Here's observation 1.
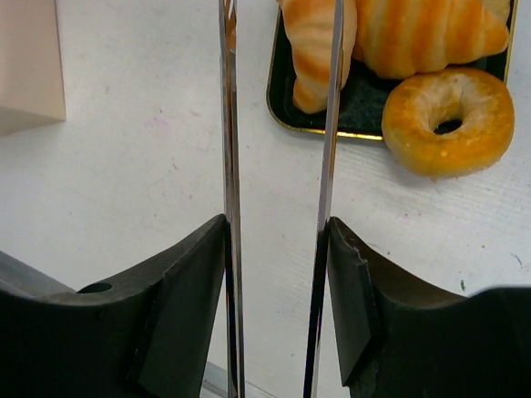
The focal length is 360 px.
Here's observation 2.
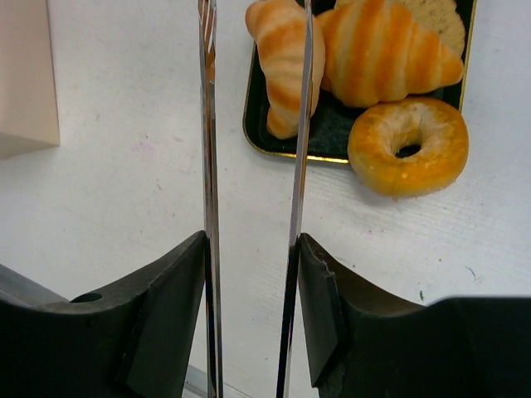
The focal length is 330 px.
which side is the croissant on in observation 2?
Right
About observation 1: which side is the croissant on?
Right
